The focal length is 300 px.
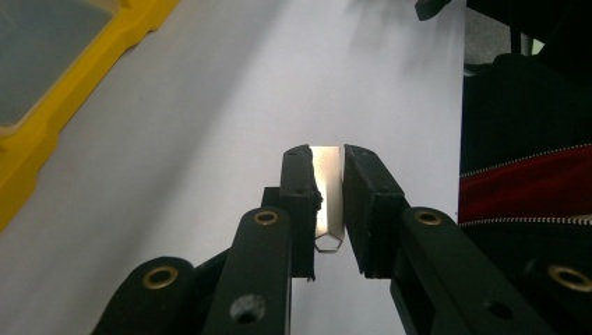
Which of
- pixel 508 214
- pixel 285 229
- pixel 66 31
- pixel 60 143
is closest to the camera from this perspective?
pixel 285 229

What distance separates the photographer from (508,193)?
0.775 ft

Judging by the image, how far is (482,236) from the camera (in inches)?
8.89

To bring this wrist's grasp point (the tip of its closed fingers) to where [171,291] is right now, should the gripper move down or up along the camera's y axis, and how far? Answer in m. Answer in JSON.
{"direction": "down", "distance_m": 0.021}

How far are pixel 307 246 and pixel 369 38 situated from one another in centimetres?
25.5

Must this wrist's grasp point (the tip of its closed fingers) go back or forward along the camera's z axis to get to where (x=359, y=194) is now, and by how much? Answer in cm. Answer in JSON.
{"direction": "back", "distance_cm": 2.6}

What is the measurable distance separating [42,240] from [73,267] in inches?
0.91

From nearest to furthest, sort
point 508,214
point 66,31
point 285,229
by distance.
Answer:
point 285,229
point 66,31
point 508,214

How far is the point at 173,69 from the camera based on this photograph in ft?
0.74

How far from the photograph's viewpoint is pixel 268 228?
70 millimetres

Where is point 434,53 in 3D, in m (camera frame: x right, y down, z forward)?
(0.135, -0.111, 0.292)

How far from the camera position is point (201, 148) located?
0.20m

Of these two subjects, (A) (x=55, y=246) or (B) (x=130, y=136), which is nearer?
(A) (x=55, y=246)

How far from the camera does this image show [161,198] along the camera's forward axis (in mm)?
186

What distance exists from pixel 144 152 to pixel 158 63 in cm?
7.4

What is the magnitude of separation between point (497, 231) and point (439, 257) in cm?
20.4

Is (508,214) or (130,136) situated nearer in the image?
(130,136)

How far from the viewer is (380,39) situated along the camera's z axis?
286mm

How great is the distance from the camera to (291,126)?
22.7cm

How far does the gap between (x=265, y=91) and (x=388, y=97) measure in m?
0.10

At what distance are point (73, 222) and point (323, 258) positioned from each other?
148mm

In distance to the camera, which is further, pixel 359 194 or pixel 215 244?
pixel 215 244

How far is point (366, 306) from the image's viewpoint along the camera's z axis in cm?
18.6

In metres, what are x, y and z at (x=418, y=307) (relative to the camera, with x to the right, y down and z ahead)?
(0.027, 0.032, 0.068)

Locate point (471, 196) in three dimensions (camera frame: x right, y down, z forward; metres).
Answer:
(0.143, 0.023, 0.247)

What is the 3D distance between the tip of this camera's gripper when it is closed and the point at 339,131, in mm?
128

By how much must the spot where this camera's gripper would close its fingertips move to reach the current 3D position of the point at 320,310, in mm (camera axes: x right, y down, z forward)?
(5, 83, 69)
